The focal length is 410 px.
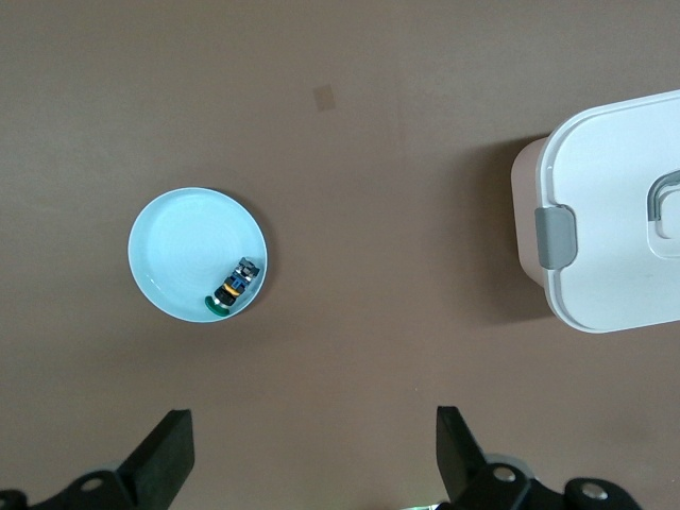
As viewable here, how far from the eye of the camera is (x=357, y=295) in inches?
23.05

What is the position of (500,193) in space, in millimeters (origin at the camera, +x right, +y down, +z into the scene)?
(215, -90, 560)

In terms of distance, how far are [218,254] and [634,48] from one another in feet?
2.000

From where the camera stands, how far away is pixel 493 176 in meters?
0.555

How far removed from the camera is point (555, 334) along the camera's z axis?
0.605m

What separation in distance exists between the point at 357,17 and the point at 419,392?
523 mm

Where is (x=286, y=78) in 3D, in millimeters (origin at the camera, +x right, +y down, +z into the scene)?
(-73, -232, 524)

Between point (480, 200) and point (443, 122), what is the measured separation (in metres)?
0.116

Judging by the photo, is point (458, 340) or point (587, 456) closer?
point (458, 340)

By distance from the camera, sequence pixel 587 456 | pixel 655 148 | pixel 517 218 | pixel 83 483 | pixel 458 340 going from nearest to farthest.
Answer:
pixel 83 483, pixel 655 148, pixel 517 218, pixel 458 340, pixel 587 456

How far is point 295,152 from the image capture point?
0.543 m

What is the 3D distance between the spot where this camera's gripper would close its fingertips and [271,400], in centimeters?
48.4

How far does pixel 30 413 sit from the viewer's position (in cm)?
60.9

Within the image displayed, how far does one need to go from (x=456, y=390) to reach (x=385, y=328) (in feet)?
0.488

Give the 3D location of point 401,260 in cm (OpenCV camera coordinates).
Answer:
(8.1, 0.2, 57.6)

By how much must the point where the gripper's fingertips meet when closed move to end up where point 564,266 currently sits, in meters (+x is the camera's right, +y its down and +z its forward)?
(0.238, -0.056, 0.257)

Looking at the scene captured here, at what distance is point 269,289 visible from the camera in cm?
58.0

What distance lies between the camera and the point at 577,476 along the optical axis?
655 millimetres

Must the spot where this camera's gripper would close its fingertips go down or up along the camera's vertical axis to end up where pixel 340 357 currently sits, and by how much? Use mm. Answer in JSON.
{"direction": "down", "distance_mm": 81}

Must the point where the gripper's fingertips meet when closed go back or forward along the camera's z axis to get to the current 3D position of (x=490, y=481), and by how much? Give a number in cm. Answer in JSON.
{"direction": "back", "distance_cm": 6.3}

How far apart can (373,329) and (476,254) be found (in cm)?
18.1

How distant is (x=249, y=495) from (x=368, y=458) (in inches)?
7.84

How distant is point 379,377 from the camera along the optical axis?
0.612 metres

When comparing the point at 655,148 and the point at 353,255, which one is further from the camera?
the point at 353,255

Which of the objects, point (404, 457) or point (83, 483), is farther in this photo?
point (404, 457)

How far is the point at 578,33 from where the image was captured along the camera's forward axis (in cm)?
52.1

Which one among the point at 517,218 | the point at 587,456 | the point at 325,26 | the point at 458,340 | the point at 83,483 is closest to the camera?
the point at 83,483
